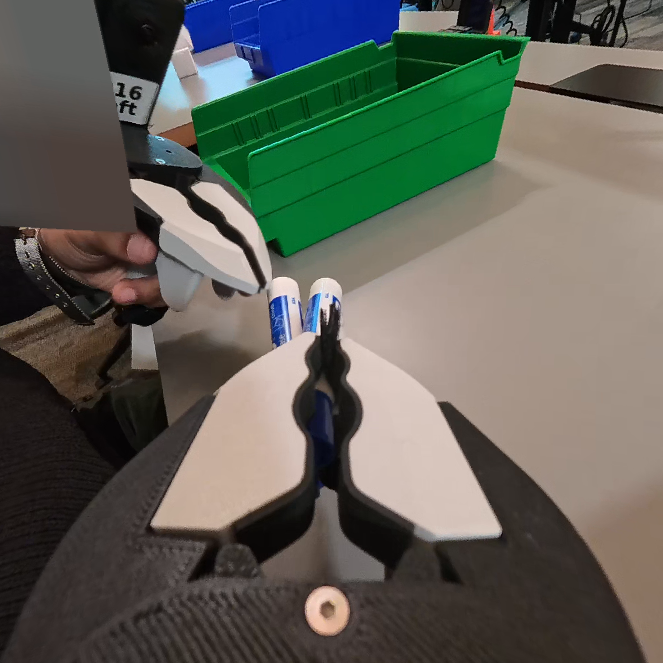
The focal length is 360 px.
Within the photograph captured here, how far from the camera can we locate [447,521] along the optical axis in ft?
0.211

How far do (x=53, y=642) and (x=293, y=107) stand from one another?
0.535 metres

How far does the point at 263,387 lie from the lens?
0.325 feet

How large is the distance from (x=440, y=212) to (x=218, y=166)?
10.19 inches

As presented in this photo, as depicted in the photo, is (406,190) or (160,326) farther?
(406,190)

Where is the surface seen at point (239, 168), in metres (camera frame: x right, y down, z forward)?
(-0.119, -0.205, 0.484)

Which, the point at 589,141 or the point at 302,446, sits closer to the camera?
the point at 302,446

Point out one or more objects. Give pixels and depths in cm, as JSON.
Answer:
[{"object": "green bin", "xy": [365, 148], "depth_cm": 33.5}]

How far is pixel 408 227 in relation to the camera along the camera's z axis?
366 millimetres

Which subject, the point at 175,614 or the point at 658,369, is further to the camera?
the point at 658,369

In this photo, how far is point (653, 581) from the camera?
142 millimetres

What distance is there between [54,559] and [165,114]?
0.848 m

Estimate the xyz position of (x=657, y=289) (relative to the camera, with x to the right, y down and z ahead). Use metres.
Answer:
(0.220, -0.027, 0.250)

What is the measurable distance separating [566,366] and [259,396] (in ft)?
0.676

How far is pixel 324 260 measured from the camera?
35.4cm

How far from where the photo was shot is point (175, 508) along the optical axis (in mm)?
65

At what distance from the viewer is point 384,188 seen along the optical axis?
37.3 cm

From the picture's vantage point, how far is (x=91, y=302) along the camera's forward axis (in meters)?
0.301
